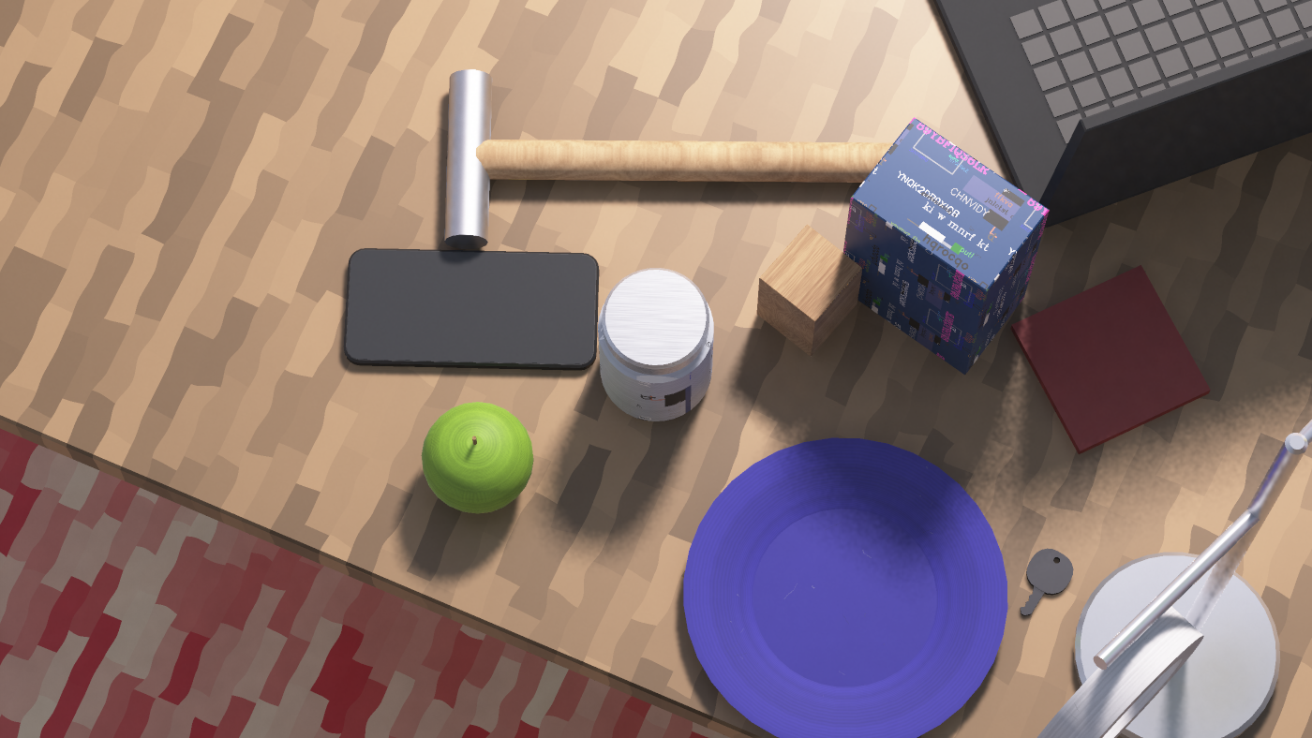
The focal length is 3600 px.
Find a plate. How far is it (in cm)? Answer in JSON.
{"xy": [845, 592], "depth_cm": 217.2}
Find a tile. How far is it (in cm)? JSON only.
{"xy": [1110, 359], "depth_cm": 221.4}
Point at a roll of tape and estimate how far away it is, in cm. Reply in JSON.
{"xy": [1126, 682], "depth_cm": 180.7}
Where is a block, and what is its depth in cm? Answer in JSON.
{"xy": [809, 290], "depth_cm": 216.5}
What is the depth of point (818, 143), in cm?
224.4
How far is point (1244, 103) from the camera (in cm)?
211.7
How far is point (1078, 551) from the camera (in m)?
2.184
